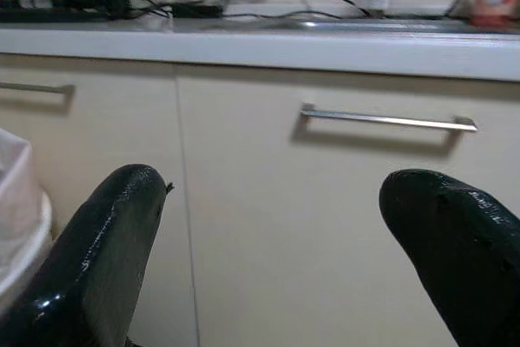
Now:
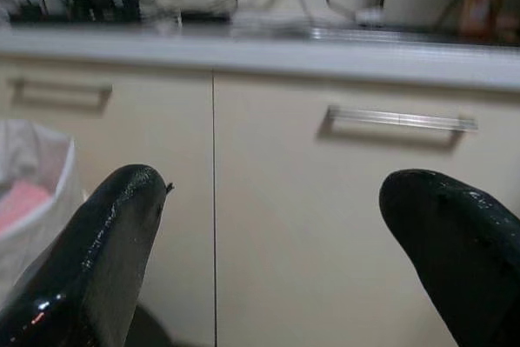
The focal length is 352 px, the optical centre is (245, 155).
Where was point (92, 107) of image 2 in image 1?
[57, 107]
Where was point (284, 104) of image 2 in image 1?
[255, 103]
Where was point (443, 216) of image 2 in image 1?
on the gripper
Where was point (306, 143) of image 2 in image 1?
[281, 146]
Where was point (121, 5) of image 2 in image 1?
[108, 0]
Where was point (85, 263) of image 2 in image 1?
on the gripper
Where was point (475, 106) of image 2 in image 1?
[475, 102]
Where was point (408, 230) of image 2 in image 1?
on the gripper
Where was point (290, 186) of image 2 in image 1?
[267, 194]
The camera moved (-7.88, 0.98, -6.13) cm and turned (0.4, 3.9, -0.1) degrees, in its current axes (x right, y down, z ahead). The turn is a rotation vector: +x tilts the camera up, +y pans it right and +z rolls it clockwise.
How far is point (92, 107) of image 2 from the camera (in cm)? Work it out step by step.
In image 1: (57, 107)
Lens distortion: small
Without the rotation = (57, 107) rotated by (-0.4, -3.9, 0.1) degrees = (25, 107)
Disparity in x = 25 − 92 = -67 px
Pixels from centre = 25 − 245 = -220 px
Depth = (focal length × move right − pixels from centre × move ahead) ÷ disparity = (352 × (-7.88) − (-220) × (-6.13)) ÷ (-67) = (-2773.76 − 1348.6) ÷ (-67) = -4122.36 ÷ (-67) = 61.5 cm
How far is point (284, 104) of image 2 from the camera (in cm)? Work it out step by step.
In image 1: (255, 103)
Lens distortion: small
Without the rotation = (255, 103) rotated by (-0.4, -3.9, 0.1) degrees = (231, 105)
Disparity in x = 231 − 284 = -53 px
Pixels from centre = 231 − 245 = -14 px
Depth = (focal length × move right − pixels from centre × move ahead) ÷ disparity = (352 × (-7.88) − (-14) × (-6.13)) ÷ (-53) = (-2773.76 − 85.82) ÷ (-53) = -2859.58 ÷ (-53) = 54.0 cm
